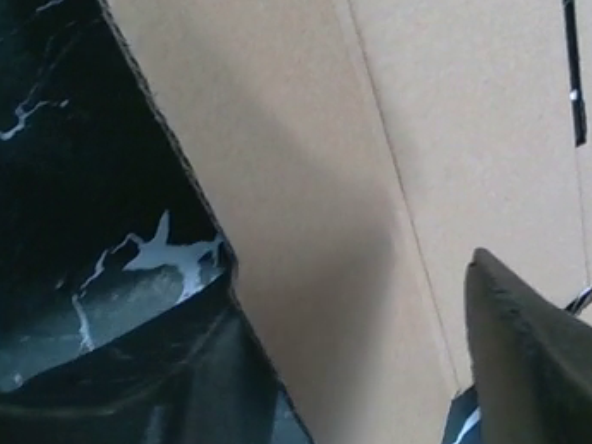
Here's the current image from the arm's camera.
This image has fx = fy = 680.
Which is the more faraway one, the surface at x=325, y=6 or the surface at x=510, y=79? surface at x=510, y=79
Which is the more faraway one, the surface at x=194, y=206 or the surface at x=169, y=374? surface at x=194, y=206
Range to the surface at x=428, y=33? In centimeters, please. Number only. 14.6
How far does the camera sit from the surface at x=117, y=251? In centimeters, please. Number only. 14.2
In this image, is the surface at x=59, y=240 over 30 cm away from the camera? No
